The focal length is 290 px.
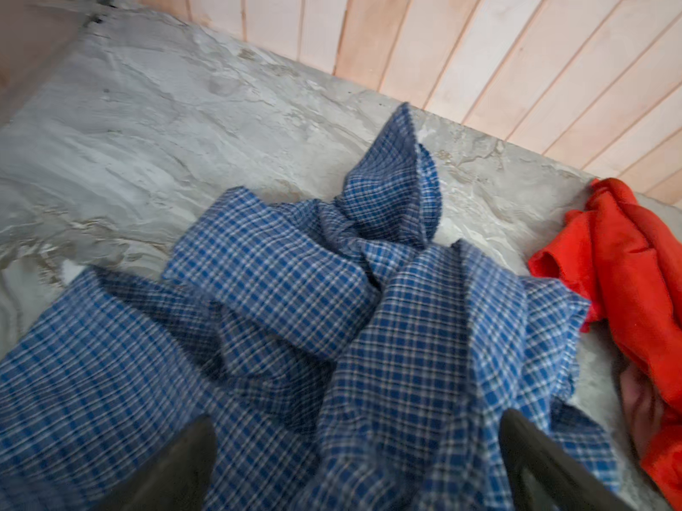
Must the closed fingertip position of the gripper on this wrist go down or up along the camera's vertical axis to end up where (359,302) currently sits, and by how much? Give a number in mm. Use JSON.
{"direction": "up", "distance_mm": 30}

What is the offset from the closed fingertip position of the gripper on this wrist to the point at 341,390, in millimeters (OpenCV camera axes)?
(-4, 3, 33)

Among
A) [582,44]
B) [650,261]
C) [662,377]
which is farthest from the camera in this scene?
[582,44]

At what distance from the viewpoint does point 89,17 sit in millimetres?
325

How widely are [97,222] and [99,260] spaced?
1.21 inches

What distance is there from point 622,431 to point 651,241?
0.179 metres

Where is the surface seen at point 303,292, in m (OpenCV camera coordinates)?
(-0.019, 0.018, 0.148)

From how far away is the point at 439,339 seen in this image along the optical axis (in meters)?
0.119

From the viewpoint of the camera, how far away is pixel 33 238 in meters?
0.212

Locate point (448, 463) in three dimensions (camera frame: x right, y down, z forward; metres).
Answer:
(0.037, 0.066, 0.094)

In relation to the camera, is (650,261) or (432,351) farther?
(650,261)

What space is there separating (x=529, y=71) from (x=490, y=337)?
1.298 ft

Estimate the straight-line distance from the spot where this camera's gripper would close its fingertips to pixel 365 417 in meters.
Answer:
0.028

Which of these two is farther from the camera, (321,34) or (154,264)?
(321,34)

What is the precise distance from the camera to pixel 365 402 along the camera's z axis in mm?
120

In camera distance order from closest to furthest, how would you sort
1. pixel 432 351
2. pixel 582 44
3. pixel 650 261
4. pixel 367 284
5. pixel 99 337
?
pixel 432 351 < pixel 367 284 < pixel 99 337 < pixel 650 261 < pixel 582 44

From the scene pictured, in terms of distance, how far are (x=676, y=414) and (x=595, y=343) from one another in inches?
2.94

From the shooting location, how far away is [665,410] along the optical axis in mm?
231

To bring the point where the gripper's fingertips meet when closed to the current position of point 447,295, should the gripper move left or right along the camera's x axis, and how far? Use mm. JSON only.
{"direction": "right", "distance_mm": 44}

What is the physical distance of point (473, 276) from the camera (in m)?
0.130

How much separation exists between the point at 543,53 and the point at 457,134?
4.92 inches

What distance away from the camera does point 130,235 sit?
0.748 ft

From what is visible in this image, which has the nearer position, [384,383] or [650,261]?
[384,383]

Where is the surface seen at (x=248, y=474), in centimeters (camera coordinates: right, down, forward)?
(-4.4, 9.8, 13.8)

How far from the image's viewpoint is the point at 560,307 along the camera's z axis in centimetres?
13.1

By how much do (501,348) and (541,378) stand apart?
2.3 cm

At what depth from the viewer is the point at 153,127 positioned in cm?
27.5
